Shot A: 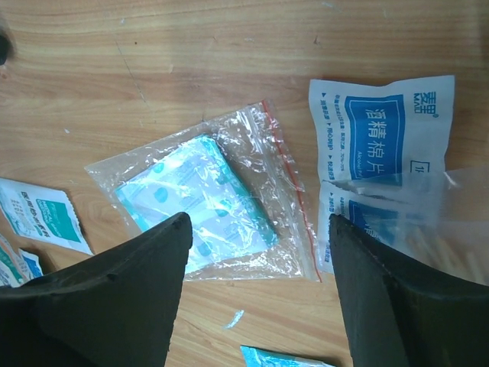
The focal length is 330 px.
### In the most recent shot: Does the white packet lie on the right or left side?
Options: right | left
right

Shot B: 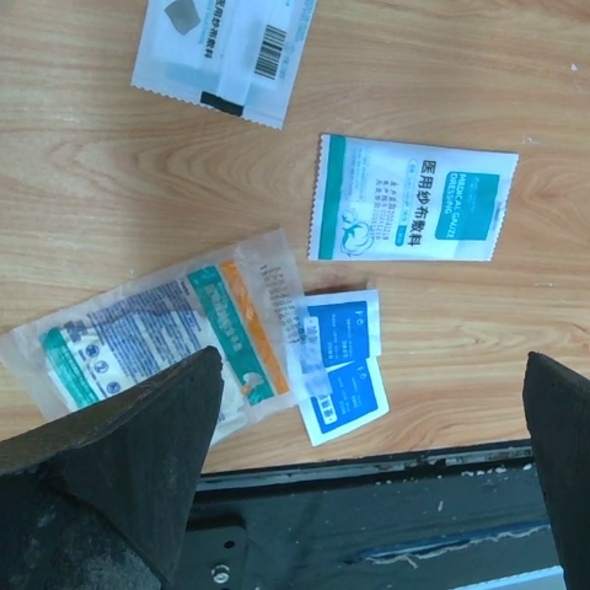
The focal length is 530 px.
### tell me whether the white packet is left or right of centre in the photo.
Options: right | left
right

